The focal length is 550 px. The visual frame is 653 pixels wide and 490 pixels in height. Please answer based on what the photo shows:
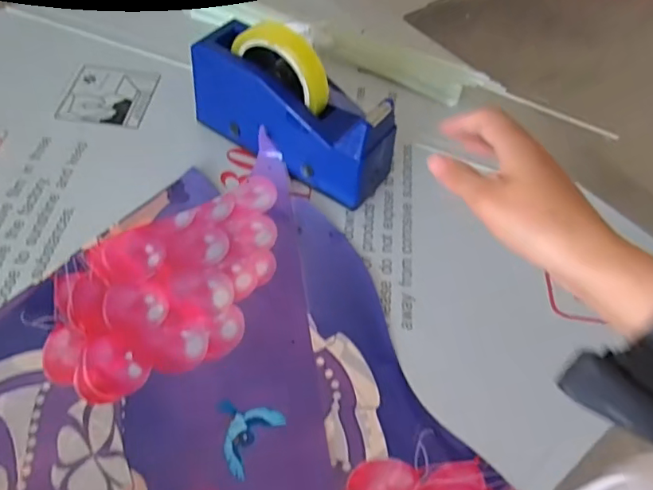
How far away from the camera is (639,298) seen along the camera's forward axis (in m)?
0.274

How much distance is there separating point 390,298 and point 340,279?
0.047 metres

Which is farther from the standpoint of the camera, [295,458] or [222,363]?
[222,363]

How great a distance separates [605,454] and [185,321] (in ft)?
1.134

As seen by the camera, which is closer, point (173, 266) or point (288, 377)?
point (288, 377)

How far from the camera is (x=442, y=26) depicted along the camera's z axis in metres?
1.759

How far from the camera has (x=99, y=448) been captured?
1.271ft

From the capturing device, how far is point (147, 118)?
23.54 inches

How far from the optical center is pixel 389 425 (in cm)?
41.3

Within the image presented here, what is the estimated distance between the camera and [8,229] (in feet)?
1.625

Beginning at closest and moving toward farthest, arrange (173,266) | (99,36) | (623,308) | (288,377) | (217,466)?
(623,308) < (217,466) < (288,377) < (173,266) < (99,36)

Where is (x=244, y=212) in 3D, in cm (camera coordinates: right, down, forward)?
(-7.8, -3.1, 52.5)

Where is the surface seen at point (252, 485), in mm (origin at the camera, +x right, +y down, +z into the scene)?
(-51, 166, 379)

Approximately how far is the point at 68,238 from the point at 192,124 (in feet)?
0.589

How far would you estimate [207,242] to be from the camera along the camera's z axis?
504mm

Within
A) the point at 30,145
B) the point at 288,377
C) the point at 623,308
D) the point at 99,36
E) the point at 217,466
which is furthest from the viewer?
the point at 99,36

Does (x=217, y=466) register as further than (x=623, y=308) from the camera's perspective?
Yes

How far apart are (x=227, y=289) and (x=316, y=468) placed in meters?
0.166

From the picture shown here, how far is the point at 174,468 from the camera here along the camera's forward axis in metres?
0.379

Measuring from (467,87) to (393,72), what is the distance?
0.288ft

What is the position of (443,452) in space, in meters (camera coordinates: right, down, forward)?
(0.086, 0.153, 0.406)

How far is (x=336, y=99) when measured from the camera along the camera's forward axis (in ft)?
1.722

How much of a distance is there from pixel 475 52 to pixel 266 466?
1.629 metres
